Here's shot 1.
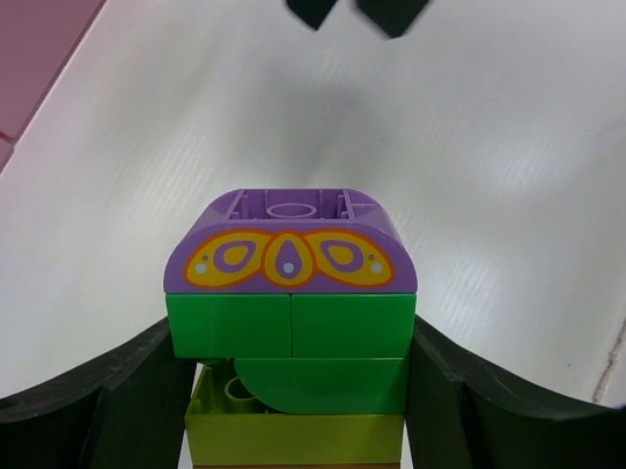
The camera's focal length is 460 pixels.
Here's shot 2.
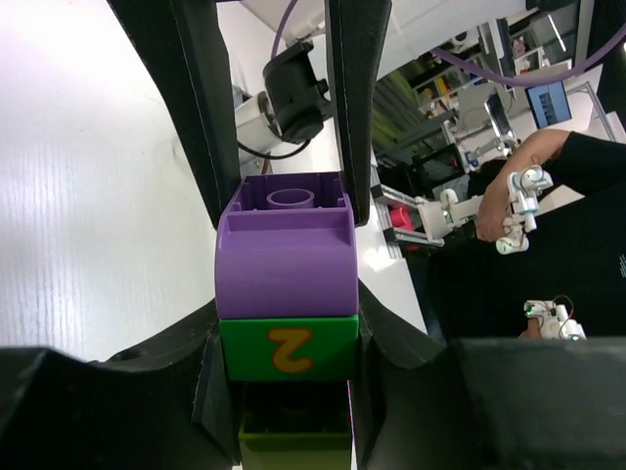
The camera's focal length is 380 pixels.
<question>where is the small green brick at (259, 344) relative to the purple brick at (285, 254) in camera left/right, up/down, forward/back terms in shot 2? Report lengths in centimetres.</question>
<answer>Left by 0.7 cm, then down by 2.2 cm, then forward by 0.5 cm.</answer>
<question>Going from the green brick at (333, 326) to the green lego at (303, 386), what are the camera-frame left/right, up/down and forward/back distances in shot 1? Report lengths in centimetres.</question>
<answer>Left by 0.8 cm, then down by 1.7 cm, then forward by 0.7 cm.</answer>
